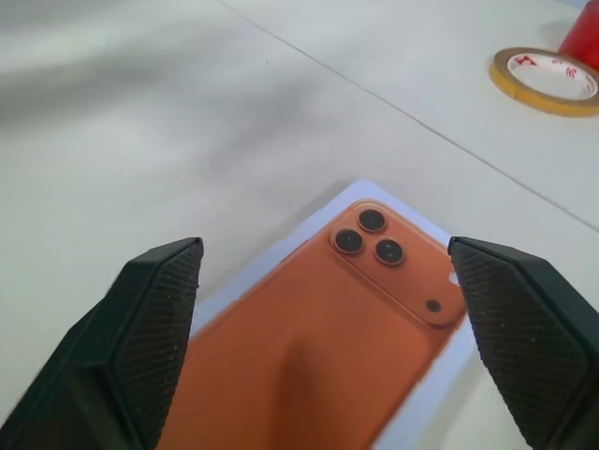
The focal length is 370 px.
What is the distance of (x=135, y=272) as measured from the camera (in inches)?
2.86

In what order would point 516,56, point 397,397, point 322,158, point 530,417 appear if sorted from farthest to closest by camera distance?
point 516,56 → point 322,158 → point 397,397 → point 530,417

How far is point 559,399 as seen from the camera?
62 mm

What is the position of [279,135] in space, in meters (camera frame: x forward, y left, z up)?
(0.270, 0.011, 0.065)

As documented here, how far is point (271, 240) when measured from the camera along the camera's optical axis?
0.207m

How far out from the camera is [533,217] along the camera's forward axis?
23.4cm

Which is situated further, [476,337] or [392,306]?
[392,306]

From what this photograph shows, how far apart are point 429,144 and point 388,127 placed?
3.4 centimetres

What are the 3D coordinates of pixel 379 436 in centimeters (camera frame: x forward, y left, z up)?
(13.7, -3.2, -7.9)

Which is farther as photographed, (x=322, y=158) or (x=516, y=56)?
(x=516, y=56)

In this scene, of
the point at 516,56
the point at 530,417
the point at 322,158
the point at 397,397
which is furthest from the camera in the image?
the point at 516,56

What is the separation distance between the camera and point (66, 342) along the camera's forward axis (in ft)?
0.197

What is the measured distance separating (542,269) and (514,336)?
14 mm

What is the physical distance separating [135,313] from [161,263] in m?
0.015

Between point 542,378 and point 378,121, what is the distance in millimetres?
251

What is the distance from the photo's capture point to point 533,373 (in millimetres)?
68

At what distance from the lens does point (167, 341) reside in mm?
74

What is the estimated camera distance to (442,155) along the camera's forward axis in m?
0.267

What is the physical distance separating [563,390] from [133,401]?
0.072 metres

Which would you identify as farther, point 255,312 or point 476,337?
point 255,312

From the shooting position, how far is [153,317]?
0.069 meters

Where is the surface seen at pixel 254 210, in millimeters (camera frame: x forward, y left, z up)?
(221, 24, 9)

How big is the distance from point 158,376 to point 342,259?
128mm
